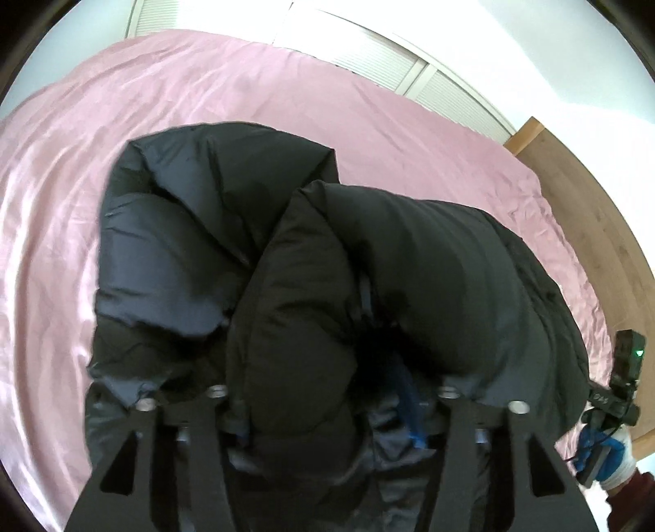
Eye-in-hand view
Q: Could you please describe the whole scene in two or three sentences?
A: The view looks down on a pink-covered surface with a bulky black padded garment on it, and dark gripper jaws are at the bottom edge. At the right, a hand in a blue and white glove is next to another black device, with a brown wooden panel above it. Pale louvred panels and a white area appear along the top.
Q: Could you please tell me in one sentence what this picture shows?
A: A puffy black garment lies bunched up on a shiny pink sheet, with dark gripper jaws reaching over it from the bottom of the view.
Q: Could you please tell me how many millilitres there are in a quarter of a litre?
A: There are 250 millilitres in a quarter of a litre.
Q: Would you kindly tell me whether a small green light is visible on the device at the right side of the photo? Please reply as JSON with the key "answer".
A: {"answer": "yes"}
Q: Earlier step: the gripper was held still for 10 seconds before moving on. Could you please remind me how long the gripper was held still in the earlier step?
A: 10 seconds
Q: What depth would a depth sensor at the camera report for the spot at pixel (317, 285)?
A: About 88 mm.
